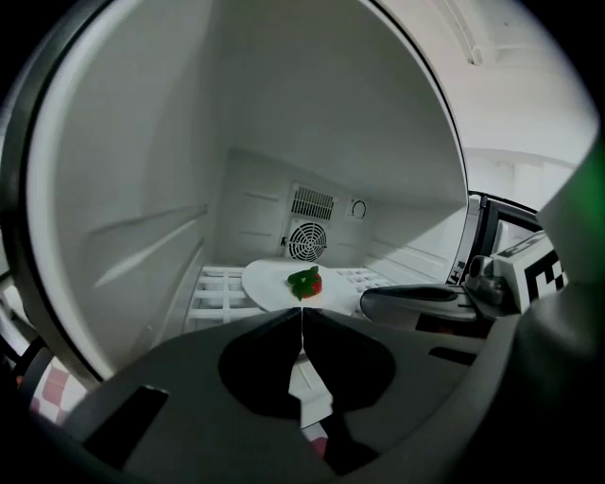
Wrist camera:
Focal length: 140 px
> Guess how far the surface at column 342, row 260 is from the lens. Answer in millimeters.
331 millimeters.
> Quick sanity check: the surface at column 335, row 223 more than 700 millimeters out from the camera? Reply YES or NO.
NO.
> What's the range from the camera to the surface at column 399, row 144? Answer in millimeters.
101 millimeters.
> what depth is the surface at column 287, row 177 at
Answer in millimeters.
220 millimeters.
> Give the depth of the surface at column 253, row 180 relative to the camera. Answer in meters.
0.198 meters.
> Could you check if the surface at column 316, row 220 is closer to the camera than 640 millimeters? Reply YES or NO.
YES.
